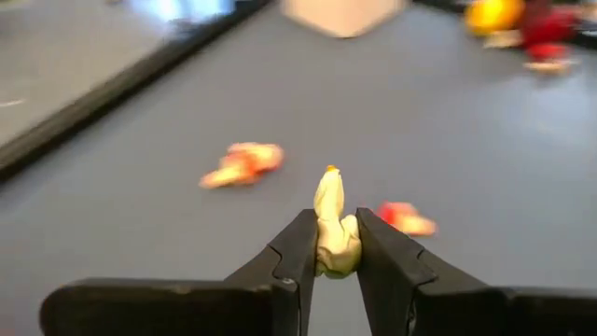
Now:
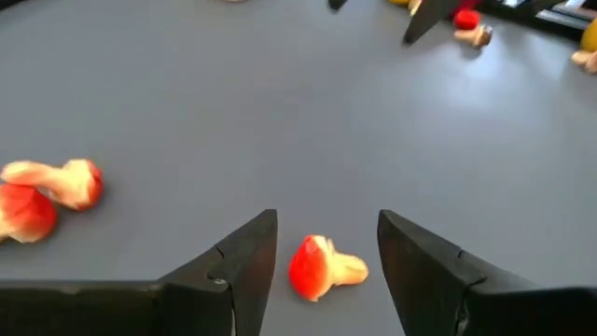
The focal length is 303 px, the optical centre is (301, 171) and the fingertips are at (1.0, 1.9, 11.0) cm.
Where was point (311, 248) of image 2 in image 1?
[391, 212]
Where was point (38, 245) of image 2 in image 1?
[249, 188]
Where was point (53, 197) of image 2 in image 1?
[253, 163]
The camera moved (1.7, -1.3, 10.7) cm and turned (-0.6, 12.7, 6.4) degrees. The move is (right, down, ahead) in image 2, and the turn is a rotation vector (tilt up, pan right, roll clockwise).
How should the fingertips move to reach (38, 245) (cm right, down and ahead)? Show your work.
Same point in image 1: (249, 188)
Lens distortion: small
Without the rotation = (249, 188) rotated by (0.6, -12.7, -6.4) degrees = (178, 196)
Shift in x = 178 − 38 = 140 px
Pixels from centre = 178 − 301 = -123 px
Depth = (focal length × move right − pixels from centre × move ahead) / shift = (303 × 1.7 − (-123) × 10.7) / 140 = (515.1 − (-1316.1)) / 140 = 1831.2 / 140 = 13.1 cm
Right of the camera = (x − centre x) × depth / focal length = (38 − 301) × 13.1 / 303 = -11.4 cm
Down from the camera = (y − centre y) × depth / focal length = (245 − 171) × 13.1 / 303 = 3.2 cm
From the fingertips = (right, down, depth) − fingertips = (-11.4, 3.2, 13.1) − (1.0, 1.9, 11.0) = (-12.4, 1.3, 2.1) cm
Is that point where the fingertips would close? no
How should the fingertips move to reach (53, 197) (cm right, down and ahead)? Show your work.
Same point in image 1: (253, 163)
Lens distortion: small
Without the rotation = (253, 163) rotated by (0.6, -12.7, -6.4) degrees = (180, 169)
Shift in x = 180 − 53 = 127 px
Pixels from centre = 180 − 301 = -121 px
Depth = (focal length × move right − pixels from centre × move ahead) / shift = (303 × 1.7 − (-121) × 10.7) / 127 = (515.1 − (-1294.7)) / 127 = 1809.8 / 127 = 14.3 cm
Right of the camera ≈ -11.9 cm
Down from the camera ≈ 1.2 cm
From the fingertips = (right, down, depth) − fingertips = (-11.9, 1.2, 14.3) − (1.0, 1.9, 11.0) = (-12.9, -0.7, 3.3) cm
Is that point where the fingertips would close? no
